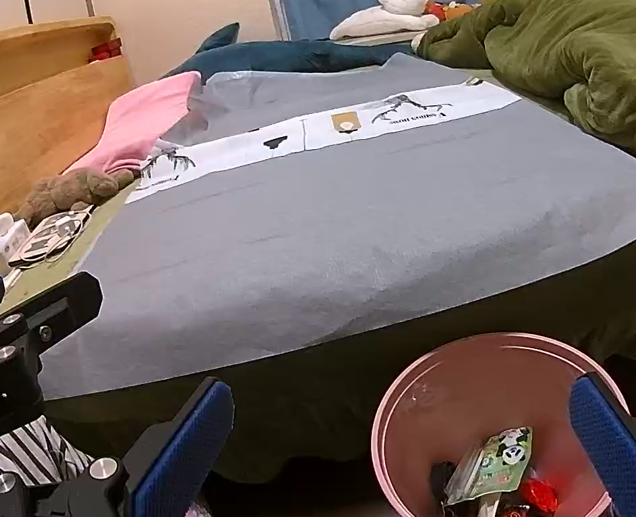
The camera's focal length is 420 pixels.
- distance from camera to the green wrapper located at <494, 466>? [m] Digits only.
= 0.434
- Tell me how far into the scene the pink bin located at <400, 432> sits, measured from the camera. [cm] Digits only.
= 41.2
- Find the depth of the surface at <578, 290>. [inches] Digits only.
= 15.8
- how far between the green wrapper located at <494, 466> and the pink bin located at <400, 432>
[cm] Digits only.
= 14.8
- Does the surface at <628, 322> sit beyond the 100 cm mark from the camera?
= no
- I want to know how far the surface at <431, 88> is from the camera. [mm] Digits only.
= 1037
